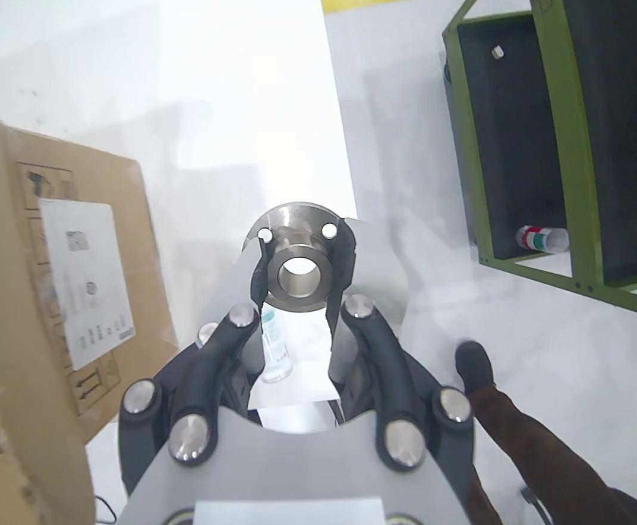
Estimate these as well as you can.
**Question:** The small bottle at 275,346 — depth? In centimeters, please.
**Answer:** About 34.2 centimeters.

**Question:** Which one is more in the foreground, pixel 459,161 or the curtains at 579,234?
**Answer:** I don't see any curtains in this image.

